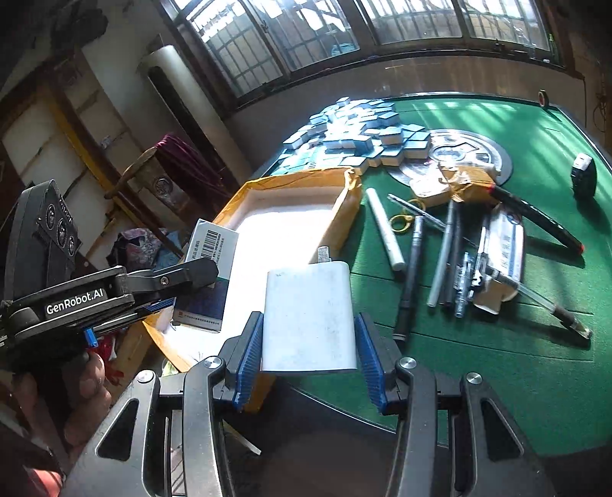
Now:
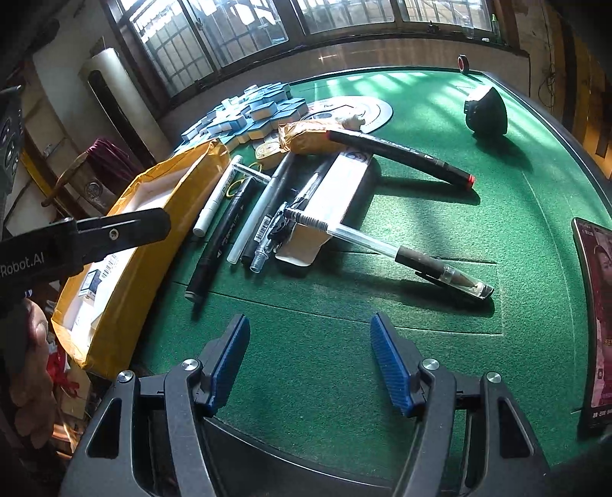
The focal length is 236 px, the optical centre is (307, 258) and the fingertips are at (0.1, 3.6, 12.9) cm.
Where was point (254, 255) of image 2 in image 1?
[457, 302]
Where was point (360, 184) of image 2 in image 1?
[522, 246]
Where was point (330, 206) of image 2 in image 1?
[509, 265]
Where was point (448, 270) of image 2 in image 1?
[575, 321]
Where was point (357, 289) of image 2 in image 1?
[528, 332]
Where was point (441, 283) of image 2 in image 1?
[571, 329]
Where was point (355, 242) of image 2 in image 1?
[527, 297]
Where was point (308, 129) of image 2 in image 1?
[474, 180]
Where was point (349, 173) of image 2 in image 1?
[512, 234]
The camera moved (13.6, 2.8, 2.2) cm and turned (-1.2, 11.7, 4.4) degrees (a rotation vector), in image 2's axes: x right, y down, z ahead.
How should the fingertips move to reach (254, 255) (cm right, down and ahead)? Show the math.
Match in image 1: (457, 302)
Lens distortion: too large to triangulate
Estimated depth ~ 17.8 cm
Right of the camera = (x - centre x) * depth / focal length = (254 - 307) * 17.8 / 236 = -4.0 cm
Down from the camera = (y - centre y) * depth / focal length = (255 - 258) * 17.8 / 236 = -0.2 cm
From the fingertips = (right, down, depth) - fingertips = (-4.0, -0.2, 17.8) - (0.1, 3.6, 12.9) = (-4.1, -3.8, 4.9) cm
Between the fingers? no
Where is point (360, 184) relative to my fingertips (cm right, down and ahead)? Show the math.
Match in image 1: (522, 246)
Lens distortion: too large to triangulate
Estimated depth ~ 18.3 cm
Right of the camera ~ 4.4 cm
Down from the camera ~ -6.1 cm
From the fingertips = (right, down, depth) - fingertips = (4.4, -6.1, 18.3) - (0.1, 3.6, 12.9) = (4.3, -9.7, 5.4) cm
Between the fingers? no
